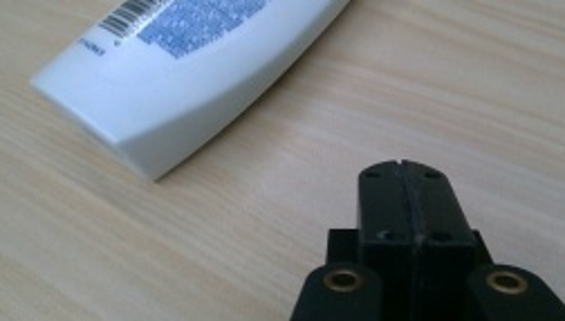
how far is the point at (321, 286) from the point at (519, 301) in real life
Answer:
2.7 cm
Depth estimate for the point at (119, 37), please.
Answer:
16.0 cm
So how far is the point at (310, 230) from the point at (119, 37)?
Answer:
8.4 cm
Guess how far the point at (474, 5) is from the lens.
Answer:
18.3 cm
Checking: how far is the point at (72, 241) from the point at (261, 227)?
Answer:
6.3 cm
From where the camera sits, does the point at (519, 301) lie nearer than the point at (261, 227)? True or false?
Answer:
true
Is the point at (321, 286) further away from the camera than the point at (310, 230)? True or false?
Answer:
false
